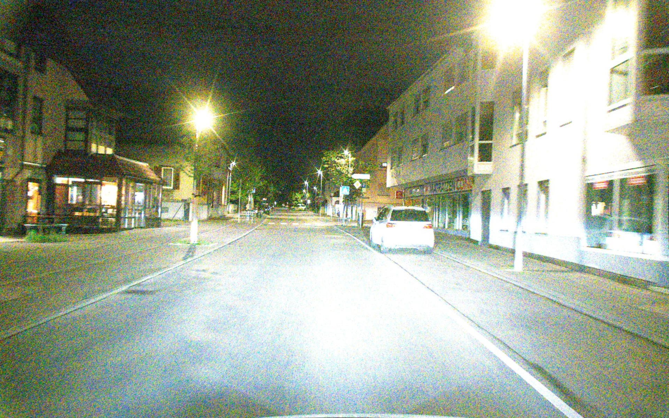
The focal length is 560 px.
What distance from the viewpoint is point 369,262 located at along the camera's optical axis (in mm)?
15877

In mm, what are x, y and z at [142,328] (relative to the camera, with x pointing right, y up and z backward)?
(-2504, -1481, -7130)

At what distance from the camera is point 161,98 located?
43729 millimetres

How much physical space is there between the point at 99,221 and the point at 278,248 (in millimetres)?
14125

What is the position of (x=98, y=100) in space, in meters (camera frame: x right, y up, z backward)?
(-11.98, 4.98, -27.89)

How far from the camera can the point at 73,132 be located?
90.8 ft

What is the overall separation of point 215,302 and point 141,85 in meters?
39.9

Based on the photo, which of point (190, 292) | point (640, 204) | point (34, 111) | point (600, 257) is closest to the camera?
point (190, 292)

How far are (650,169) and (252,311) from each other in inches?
321

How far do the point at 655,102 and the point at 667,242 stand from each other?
2.50m

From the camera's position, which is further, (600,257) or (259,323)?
(600,257)

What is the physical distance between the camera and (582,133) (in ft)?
47.0

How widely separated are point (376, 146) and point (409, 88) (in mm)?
22600

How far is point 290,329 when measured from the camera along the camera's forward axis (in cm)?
715

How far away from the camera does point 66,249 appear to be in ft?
54.1

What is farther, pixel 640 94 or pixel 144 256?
pixel 144 256

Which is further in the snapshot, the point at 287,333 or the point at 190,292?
the point at 190,292

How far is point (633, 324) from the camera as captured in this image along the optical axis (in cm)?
756

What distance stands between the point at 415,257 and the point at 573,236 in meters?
4.91

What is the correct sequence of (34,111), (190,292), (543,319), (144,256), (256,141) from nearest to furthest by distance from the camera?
1. (543,319)
2. (190,292)
3. (144,256)
4. (34,111)
5. (256,141)

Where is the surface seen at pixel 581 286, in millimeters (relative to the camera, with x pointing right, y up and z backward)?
(4837, -1543, -11254)

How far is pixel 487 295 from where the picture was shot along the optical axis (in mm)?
10140

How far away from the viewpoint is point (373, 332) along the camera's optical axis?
7.13 metres
